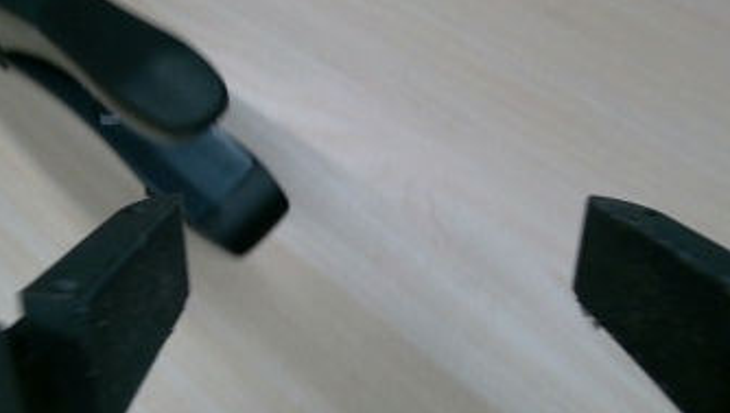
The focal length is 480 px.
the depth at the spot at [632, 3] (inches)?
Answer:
12.3in
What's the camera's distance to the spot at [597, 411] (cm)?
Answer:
20.9cm
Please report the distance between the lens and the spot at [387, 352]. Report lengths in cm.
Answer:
21.4cm
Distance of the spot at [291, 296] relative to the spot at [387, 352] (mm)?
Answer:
51mm
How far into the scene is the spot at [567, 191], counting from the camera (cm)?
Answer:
25.3cm
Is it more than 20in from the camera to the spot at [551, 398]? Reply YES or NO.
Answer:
NO
